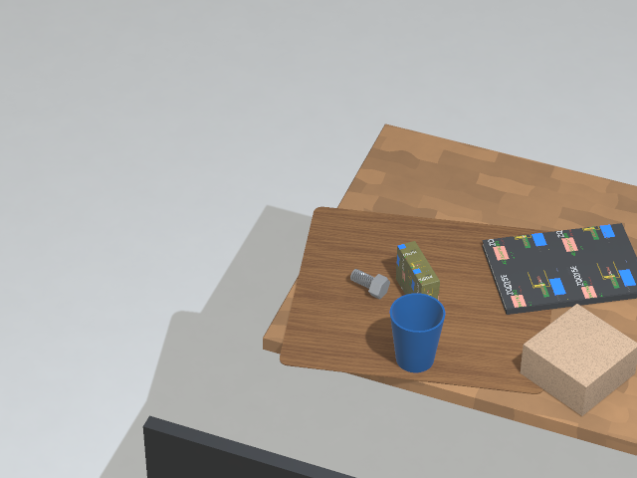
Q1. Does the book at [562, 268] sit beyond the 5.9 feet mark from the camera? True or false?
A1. True.

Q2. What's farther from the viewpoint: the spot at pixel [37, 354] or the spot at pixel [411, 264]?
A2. spot at pixel [37, 354]

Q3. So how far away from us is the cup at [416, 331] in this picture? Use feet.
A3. 9.0

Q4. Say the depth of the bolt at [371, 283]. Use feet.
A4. 9.6

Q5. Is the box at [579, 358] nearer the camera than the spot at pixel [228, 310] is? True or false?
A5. True.

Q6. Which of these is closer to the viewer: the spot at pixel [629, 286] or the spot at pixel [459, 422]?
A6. spot at pixel [629, 286]

